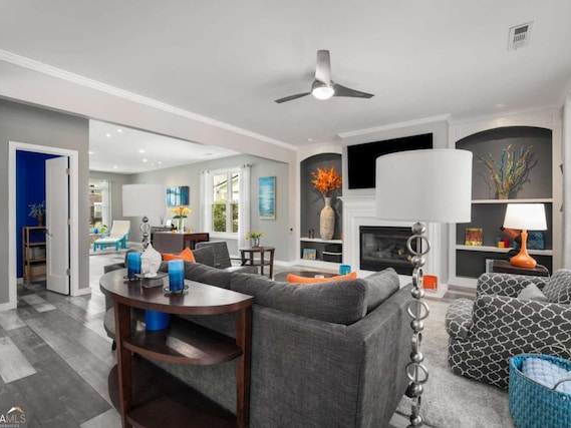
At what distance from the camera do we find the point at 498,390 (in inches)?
80.4

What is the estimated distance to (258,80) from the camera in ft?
11.1

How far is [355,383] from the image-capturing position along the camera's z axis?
1184mm

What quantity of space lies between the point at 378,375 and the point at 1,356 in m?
3.00

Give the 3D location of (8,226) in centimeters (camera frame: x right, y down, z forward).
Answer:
(-351, 15, 372)

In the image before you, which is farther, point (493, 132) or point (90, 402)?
point (493, 132)

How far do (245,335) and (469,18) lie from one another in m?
2.80

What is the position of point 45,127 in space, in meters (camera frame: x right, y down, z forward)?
(-3.25, -1.17, 3.98)

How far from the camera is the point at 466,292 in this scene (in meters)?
4.55

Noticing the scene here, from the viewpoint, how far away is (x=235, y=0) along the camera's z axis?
210cm

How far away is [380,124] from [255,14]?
10.8 ft

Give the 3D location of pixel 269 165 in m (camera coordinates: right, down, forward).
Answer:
(-0.39, -1.16, 7.10)

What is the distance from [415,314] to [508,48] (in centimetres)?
273

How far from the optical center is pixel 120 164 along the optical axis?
362 inches

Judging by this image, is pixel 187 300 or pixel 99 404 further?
pixel 99 404

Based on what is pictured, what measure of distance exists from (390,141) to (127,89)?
3.96 metres

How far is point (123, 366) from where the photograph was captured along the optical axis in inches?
59.7

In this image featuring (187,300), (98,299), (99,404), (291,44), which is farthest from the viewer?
(98,299)

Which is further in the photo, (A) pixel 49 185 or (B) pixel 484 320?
(A) pixel 49 185

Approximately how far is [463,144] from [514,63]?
207 centimetres

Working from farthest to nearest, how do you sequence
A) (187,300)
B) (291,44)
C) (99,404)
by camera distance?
(291,44), (99,404), (187,300)

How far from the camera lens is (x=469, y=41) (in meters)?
2.59

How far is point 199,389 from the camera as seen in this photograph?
1717 mm
